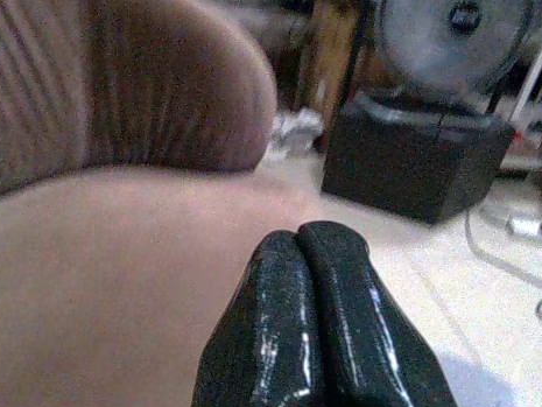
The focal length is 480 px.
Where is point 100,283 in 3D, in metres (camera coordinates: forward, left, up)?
(0.534, 0.191, -0.090)

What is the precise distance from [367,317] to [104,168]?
81.8 centimetres

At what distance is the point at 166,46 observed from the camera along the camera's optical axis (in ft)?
2.554

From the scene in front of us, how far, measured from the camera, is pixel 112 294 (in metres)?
0.520

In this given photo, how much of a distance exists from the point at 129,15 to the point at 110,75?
99 millimetres

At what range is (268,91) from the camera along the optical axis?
0.851 m

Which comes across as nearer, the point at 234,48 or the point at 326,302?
the point at 326,302

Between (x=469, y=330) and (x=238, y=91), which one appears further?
(x=469, y=330)

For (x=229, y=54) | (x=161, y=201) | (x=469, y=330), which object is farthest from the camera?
(x=469, y=330)

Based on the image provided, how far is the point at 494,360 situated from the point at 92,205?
90.3cm

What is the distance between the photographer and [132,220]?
2.145 feet

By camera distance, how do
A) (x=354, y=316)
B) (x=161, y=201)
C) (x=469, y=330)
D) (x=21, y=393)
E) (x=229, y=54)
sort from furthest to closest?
(x=469, y=330), (x=229, y=54), (x=161, y=201), (x=21, y=393), (x=354, y=316)

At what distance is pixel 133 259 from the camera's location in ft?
1.892

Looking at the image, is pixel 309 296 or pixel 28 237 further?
pixel 28 237

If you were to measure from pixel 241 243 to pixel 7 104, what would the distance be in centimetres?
38.4

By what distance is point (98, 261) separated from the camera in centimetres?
56.7

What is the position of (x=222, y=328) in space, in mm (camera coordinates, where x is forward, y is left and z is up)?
(69, 7, -18)

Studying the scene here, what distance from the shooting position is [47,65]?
2.323ft

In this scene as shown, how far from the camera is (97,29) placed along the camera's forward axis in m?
0.747

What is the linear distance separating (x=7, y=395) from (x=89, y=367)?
0.069 meters

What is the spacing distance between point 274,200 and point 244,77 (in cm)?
21.5

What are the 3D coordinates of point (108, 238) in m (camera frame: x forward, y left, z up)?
(0.610, 0.208, -0.045)

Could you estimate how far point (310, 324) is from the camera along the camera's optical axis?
65 mm
